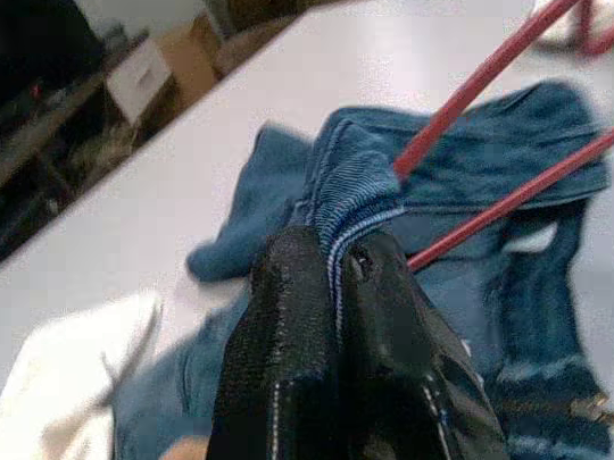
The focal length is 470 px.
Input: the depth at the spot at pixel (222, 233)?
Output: Approx. 35.3 centimetres.
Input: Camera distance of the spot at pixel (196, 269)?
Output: Approx. 34.7 centimetres.
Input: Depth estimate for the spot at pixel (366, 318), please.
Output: Approx. 6.5 centimetres.
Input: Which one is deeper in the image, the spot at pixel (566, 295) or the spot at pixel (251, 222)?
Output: The spot at pixel (251, 222).
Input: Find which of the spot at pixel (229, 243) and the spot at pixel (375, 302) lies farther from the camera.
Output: The spot at pixel (229, 243).
